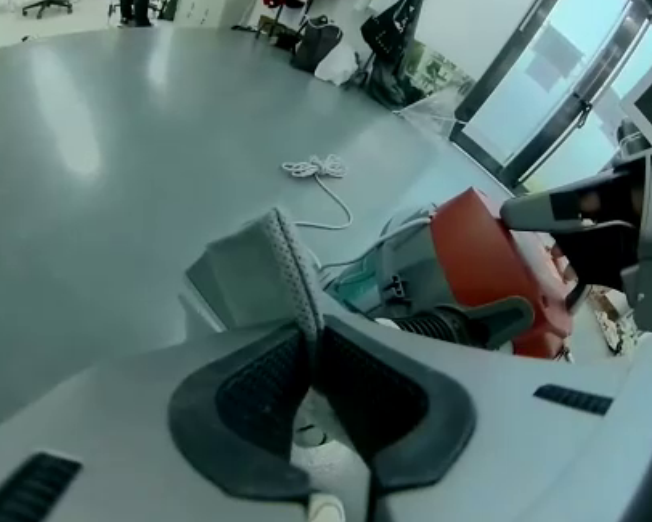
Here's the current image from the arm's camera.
Q1. Is the point at 434,224 located more distant from the camera compared to the point at 431,122?
a. No
b. Yes
A1. a. No

Q2. Along the viewing direction, how far away is the vacuum cleaner at 492,259?
a. 0.8 meters
b. 0.4 meters
c. 0.2 meters
A2. c. 0.2 meters

Q3. Find the distance between the point at 214,34 and the camera.
a. 2.7 meters
b. 12.8 meters
c. 1.2 meters
d. 5.8 meters
A3. c. 1.2 meters

Q4. Quick one: the point at 344,36 or the point at 440,98, which is farther out from the camera?
a. the point at 344,36
b. the point at 440,98
A4. b. the point at 440,98

Q5. Find the depth of the point at 143,4.
a. 1.0 meters
b. 1.8 meters
c. 5.2 meters
d. 3.0 meters
A5. a. 1.0 meters

Q6. What is the depth value of the point at 439,169?
a. 1.0 meters
b. 1.5 meters
A6. b. 1.5 meters

Q7. Distance from the vacuum cleaner at 492,259 to the point at 439,169?
a. 2.8 meters
b. 1.6 meters
A7. b. 1.6 meters

